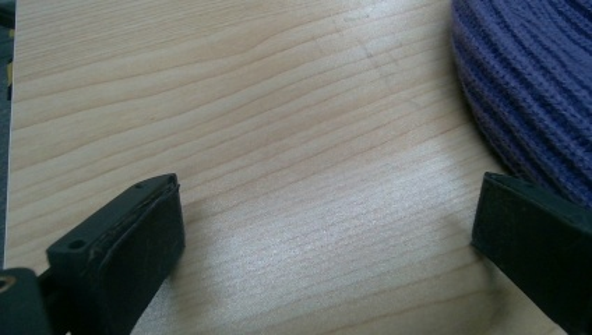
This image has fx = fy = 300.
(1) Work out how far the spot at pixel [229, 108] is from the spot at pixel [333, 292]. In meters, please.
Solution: Around 0.084 m
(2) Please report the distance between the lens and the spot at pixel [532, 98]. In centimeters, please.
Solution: Around 10.2 cm
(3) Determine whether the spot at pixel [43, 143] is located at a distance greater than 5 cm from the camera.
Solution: Yep
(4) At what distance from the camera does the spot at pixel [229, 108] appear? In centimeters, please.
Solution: Around 13.0 cm
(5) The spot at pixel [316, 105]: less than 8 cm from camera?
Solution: Nope
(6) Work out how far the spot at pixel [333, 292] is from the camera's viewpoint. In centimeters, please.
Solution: Around 10.2 cm
